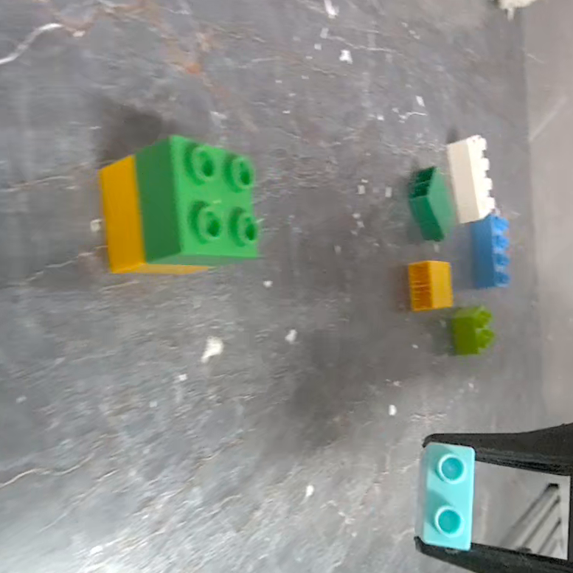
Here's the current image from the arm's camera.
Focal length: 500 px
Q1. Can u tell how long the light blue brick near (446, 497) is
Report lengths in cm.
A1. Probably 3 cm.

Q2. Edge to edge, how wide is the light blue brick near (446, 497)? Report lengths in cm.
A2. 2 cm wide.

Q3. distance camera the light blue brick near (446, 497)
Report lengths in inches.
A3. Depth: 7 in.

